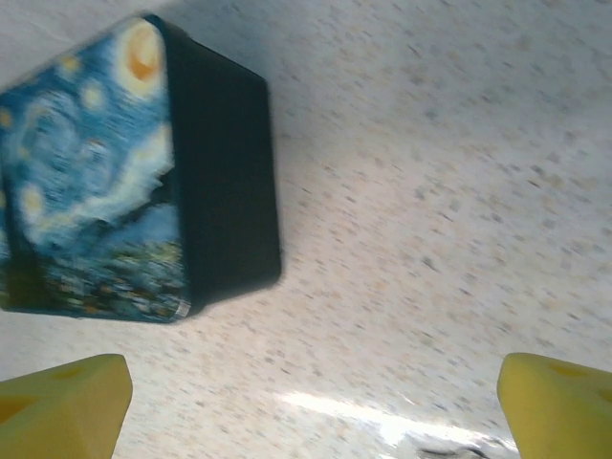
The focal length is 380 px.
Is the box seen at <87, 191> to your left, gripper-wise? yes
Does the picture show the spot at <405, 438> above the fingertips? no
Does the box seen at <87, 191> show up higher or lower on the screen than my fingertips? higher
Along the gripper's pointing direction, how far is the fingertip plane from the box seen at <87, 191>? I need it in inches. 3.8 inches
